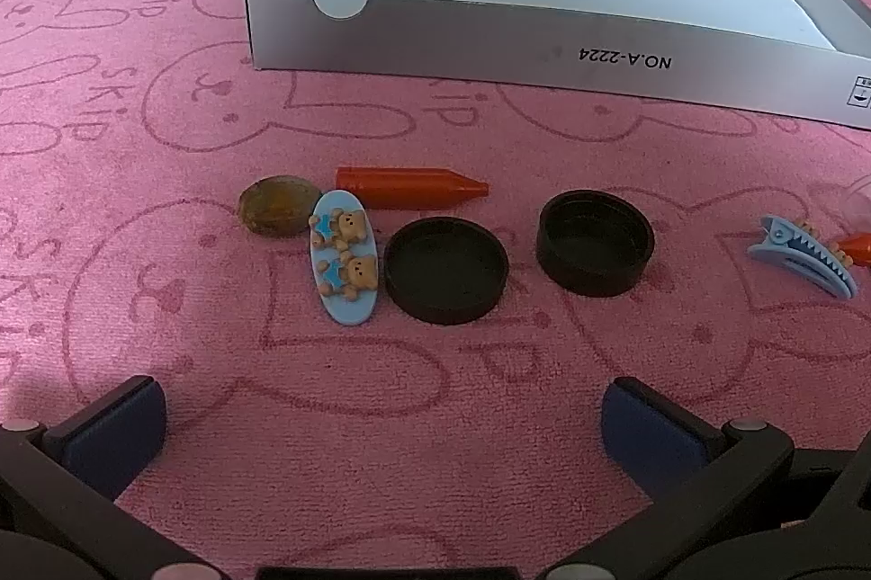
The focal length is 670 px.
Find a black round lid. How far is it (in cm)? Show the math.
Pixel: (444, 268)
Opposite edges: (383, 271), (507, 271)
Apparent span = 507 - 383 = 124 px
Real span ≈ 3.4 cm
Distance from the camera = focal length × real span / apparent span = 670 × 3.4 / 124 = 18.4 cm
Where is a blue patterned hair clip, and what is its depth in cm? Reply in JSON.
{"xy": [788, 247], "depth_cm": 18.1}
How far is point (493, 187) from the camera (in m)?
0.215
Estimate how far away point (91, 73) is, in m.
0.272
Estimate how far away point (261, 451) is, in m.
0.147
